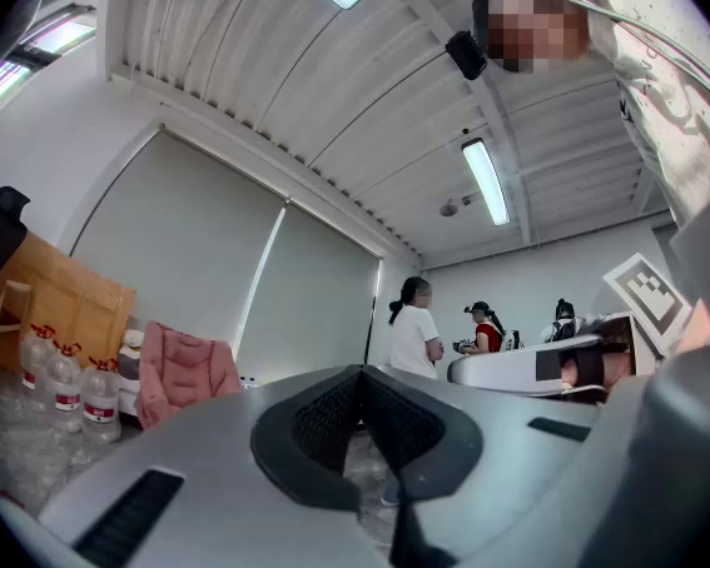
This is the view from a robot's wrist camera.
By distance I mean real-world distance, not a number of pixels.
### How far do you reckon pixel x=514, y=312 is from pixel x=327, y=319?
254 centimetres

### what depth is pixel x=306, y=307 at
201 centimetres

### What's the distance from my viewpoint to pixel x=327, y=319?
218 centimetres

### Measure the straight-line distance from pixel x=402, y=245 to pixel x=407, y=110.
205 centimetres

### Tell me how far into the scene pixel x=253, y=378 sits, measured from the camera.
144 centimetres

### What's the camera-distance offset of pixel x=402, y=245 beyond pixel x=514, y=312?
88 centimetres

